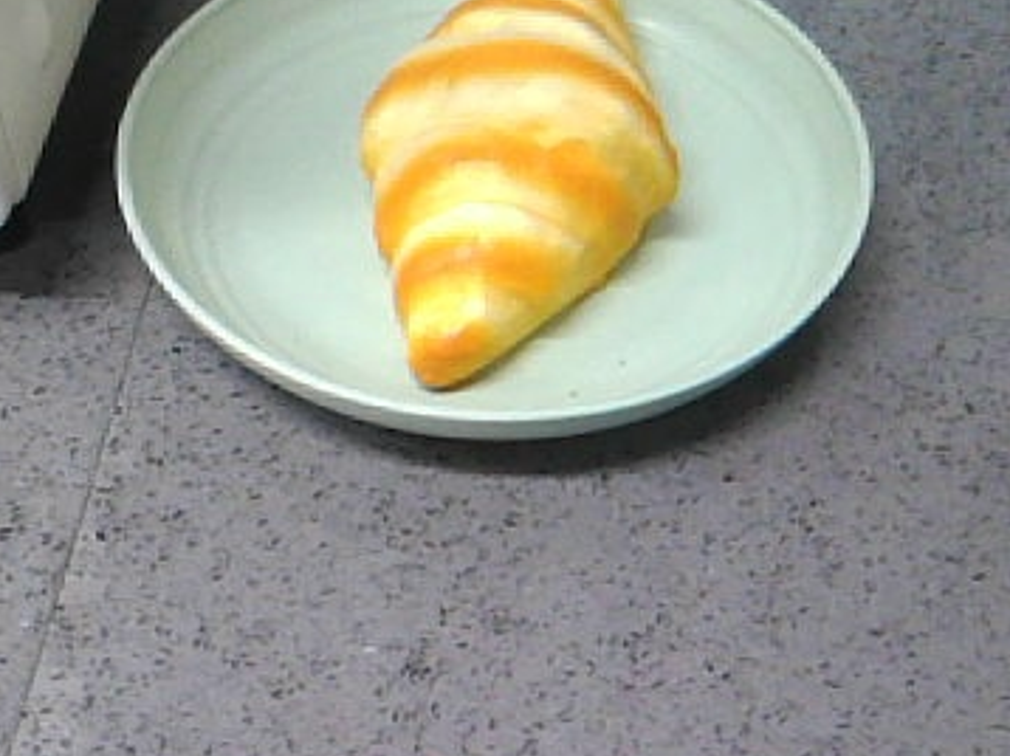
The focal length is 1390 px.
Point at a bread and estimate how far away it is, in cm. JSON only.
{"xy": [517, 156], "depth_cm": 33.9}
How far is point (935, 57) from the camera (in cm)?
43.4
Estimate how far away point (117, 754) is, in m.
0.295
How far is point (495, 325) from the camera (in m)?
0.338
